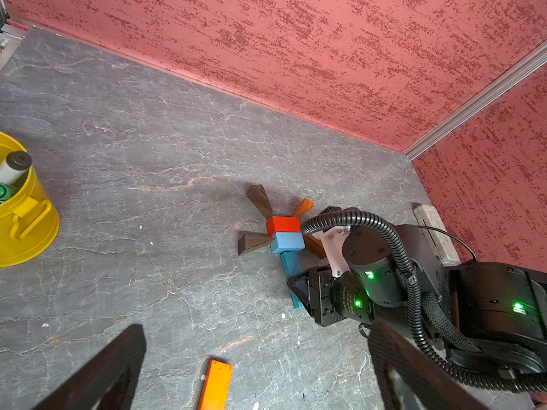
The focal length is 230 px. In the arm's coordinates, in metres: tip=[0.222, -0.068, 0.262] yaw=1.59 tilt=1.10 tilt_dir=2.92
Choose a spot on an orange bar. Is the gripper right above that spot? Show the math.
Orange bar: at (219, 370)
Where the gripper would land: (173, 355)
Error right in the picture ~ 0.058 m
Error up in the picture ~ -0.016 m
Picture right, in the arm's axes = (cos(yaw), sin(yaw)) = (cos(1.59), sin(1.59)) = (-0.019, 1.000)
Picture up, in the arm's axes = (-sin(yaw), cos(yaw)) = (-1.000, -0.019)
Move = error right * picture right + error up * picture up = 0.058 * (-0.019, 1.000) + (-0.016) * (-1.000, -0.019) = (0.015, 0.058) m
New position = tip + move = (0.222, -0.068) + (0.015, 0.058) = (0.237, -0.010) m
Length of the move = sqrt(0.015**2 + 0.058**2) = 0.060 m
Lined up (within 0.02 m)? 0.060 >= 0.02, so no
